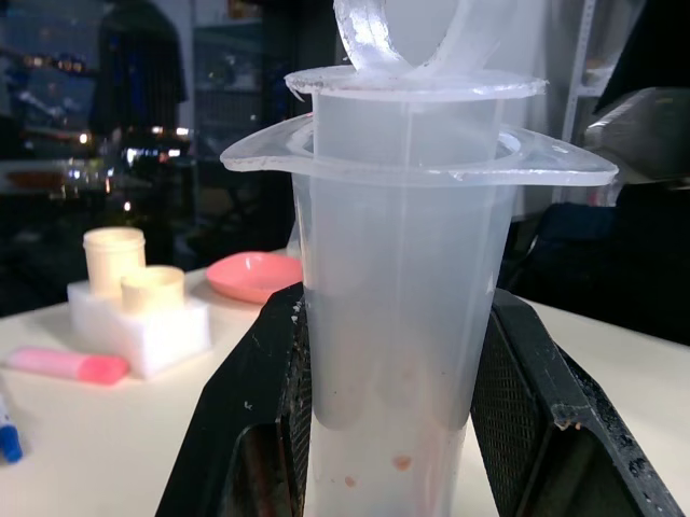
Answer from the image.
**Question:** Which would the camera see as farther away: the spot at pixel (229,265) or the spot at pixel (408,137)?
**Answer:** spot at pixel (229,265)

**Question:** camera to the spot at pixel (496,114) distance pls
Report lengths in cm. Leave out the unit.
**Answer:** 6.6

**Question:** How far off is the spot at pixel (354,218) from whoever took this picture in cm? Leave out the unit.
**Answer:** 6.4

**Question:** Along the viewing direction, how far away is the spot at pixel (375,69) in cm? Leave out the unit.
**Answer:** 6.9

